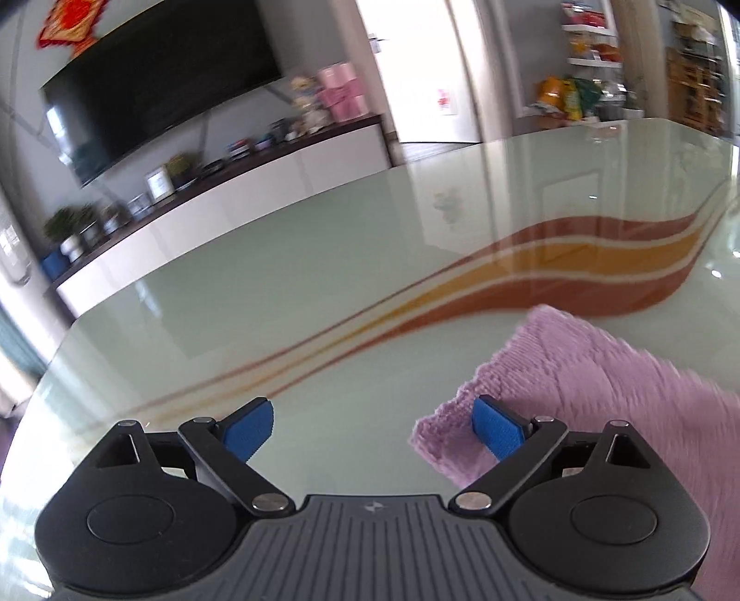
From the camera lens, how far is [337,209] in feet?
1.381

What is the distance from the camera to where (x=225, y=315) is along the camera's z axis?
302 millimetres

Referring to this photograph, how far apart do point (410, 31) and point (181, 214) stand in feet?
6.494

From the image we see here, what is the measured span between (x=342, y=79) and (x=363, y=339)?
1.631 meters

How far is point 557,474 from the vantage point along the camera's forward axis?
7.8 cm

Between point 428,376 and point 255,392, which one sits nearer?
point 428,376

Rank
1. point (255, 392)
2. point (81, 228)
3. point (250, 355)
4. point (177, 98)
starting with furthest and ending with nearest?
point (81, 228) → point (177, 98) → point (250, 355) → point (255, 392)

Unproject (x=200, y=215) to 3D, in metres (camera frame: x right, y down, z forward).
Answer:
(-0.775, -0.479, 1.377)

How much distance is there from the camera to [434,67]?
1.909m

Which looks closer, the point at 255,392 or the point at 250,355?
the point at 255,392

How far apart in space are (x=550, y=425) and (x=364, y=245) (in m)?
0.269

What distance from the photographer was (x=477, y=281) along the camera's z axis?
0.780 ft

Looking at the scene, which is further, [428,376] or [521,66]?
[521,66]

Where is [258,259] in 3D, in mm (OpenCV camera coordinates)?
(-128, -70, 373)

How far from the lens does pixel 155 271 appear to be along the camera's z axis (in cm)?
48.7

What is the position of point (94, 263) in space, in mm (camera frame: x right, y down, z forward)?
(-1397, -288, 1302)

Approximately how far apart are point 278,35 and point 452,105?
132.0 cm

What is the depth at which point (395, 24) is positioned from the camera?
5.936ft

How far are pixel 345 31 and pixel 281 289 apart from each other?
1.752 m

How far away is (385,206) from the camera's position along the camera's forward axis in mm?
386

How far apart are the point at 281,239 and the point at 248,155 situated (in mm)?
1385

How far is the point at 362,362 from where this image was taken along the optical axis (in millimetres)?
209

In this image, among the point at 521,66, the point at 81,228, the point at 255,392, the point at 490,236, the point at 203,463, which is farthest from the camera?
the point at 521,66
